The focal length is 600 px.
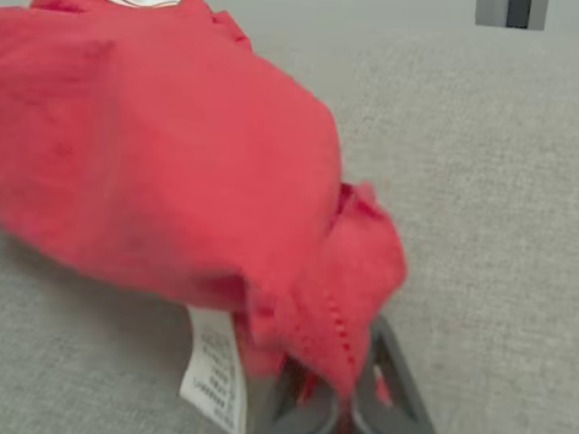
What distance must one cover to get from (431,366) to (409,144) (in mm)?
117

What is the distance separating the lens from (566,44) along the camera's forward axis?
0.346m

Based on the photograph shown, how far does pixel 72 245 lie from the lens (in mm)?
162

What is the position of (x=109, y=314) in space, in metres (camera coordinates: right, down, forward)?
(-0.058, 0.032, 0.199)

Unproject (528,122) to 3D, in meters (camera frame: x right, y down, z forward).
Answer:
(0.104, -0.041, 0.261)

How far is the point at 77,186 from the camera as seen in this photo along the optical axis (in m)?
0.163

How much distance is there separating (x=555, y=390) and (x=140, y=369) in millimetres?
118

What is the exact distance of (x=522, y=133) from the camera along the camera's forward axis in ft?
0.832

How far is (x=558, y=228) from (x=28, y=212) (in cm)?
16.6

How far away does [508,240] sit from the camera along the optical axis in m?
0.198

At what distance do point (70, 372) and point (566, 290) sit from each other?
15.3 centimetres

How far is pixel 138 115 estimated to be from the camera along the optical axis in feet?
0.460

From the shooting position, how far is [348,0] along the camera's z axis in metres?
0.730

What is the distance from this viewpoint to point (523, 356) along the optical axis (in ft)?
0.523

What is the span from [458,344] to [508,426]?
0.096ft

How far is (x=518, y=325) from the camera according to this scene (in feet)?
0.552

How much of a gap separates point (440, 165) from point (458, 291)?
0.071 metres

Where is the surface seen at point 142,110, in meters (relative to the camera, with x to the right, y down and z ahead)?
(-0.032, -0.023, 0.141)
